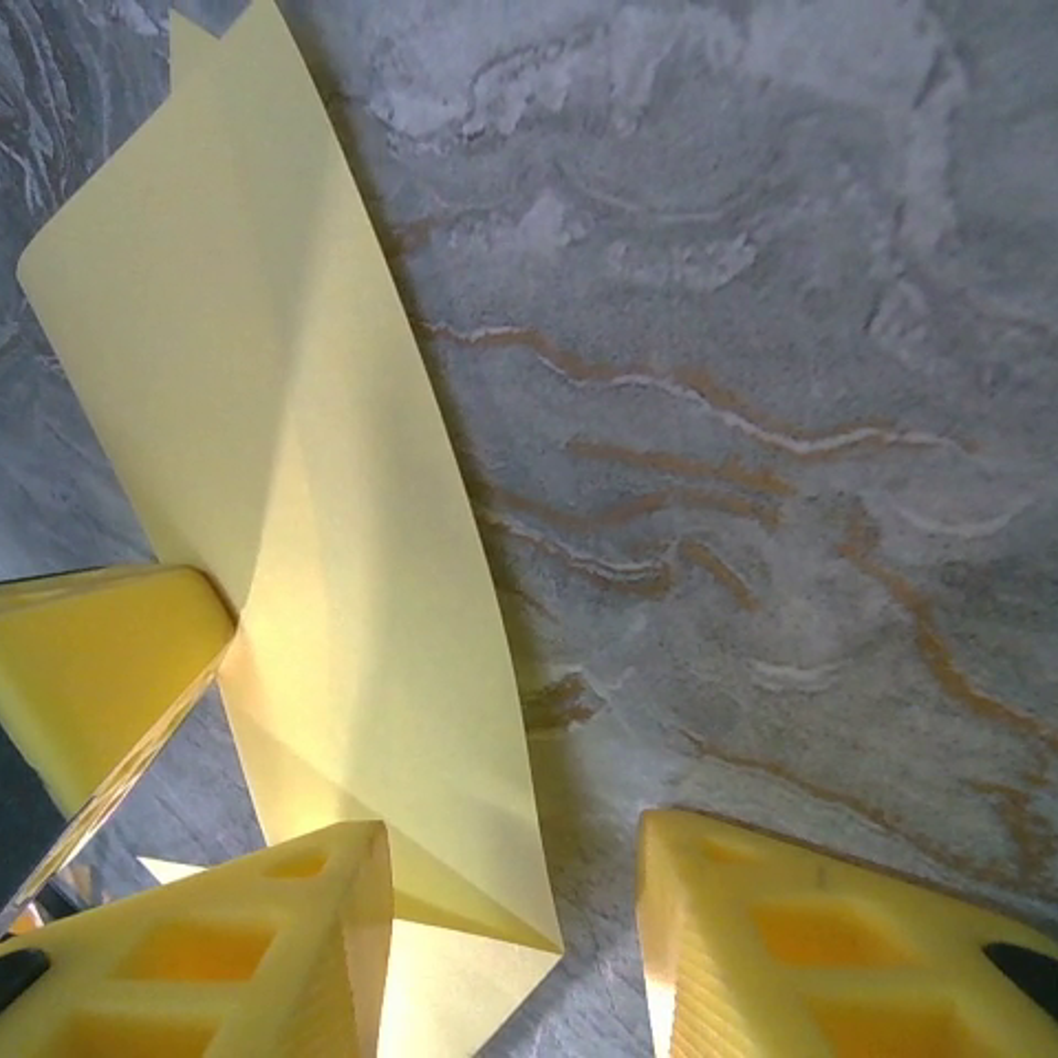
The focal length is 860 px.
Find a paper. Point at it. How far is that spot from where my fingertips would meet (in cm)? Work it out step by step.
Where the fingertips would meet: at (515, 855), depth ≈ 9.3 cm
Paper: at (210, 287), depth ≈ 11.5 cm
Forward = object depth - fingertip depth = 11.5 - 9.3 = 2.2 cm
Right of the fingertips ≈ -4.1 cm
Down from the fingertips ≈ -6.8 cm
Distance = √(forward² + right² + down²) = √(2.2² + (-4.1)² + (-6.8)²) = 8.2 cm
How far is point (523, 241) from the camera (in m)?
0.08
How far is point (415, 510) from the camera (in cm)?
10.3
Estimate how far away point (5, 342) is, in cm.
18.5
